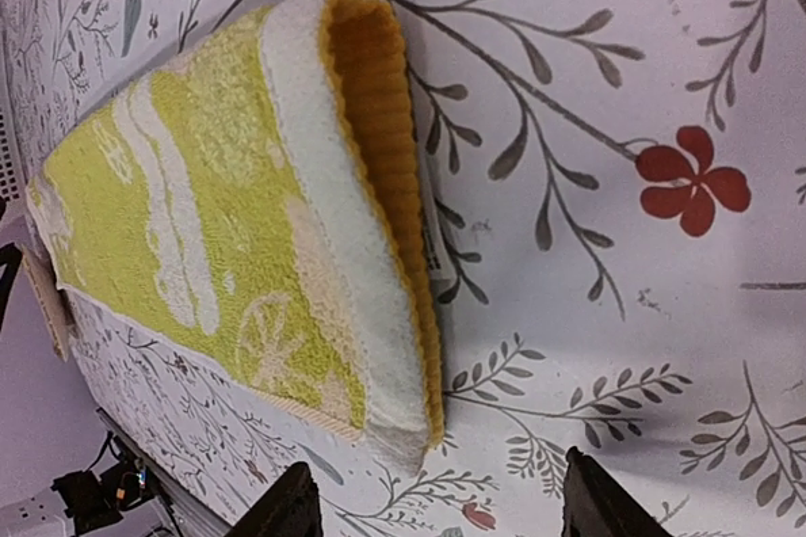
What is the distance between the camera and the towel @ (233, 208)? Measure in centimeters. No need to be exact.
12
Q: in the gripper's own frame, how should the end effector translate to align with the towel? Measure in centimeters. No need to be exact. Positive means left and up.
(+6, +5)
